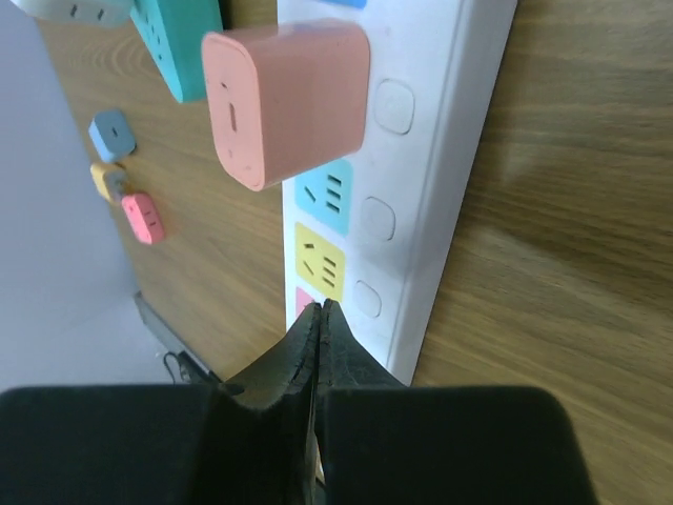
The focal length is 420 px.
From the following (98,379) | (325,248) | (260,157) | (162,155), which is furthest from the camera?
(98,379)

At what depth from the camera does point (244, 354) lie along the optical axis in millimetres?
429

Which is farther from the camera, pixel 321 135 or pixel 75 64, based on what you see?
pixel 75 64

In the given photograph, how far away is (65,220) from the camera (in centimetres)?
65.7

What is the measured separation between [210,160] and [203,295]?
186 millimetres

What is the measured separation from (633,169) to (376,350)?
0.402ft

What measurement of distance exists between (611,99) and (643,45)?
1.4 cm

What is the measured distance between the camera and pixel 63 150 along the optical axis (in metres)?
0.623

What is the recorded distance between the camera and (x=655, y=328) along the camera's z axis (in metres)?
0.133

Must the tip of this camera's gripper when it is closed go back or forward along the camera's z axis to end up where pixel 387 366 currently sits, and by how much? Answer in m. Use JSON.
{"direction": "forward", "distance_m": 0.047}

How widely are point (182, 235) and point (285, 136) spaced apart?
32.9cm

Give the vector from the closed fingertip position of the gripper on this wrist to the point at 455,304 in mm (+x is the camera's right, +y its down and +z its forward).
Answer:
(59, 3, 43)

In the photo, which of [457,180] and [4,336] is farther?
[4,336]

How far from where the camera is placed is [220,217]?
334 mm

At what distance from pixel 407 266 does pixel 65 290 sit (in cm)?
72.7

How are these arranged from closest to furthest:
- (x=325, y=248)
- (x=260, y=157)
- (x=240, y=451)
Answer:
(x=240, y=451) < (x=260, y=157) < (x=325, y=248)

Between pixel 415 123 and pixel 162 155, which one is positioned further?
pixel 162 155

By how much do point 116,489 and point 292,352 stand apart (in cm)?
6.6

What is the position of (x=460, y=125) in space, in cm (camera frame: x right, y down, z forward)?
(3.7, -4.0, 12.7)

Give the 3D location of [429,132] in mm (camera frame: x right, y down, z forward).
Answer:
(28, -38, 126)

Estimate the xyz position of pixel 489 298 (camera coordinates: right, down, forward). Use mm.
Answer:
(64, 18, 176)

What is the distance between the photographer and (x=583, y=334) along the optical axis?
0.500ft

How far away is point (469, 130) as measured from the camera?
0.133m

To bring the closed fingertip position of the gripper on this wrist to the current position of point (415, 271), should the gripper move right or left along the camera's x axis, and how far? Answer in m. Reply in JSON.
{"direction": "right", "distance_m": 0.035}

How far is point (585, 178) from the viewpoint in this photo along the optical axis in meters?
0.130

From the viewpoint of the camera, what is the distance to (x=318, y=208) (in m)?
0.183

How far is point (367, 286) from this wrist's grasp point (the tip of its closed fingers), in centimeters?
3.7
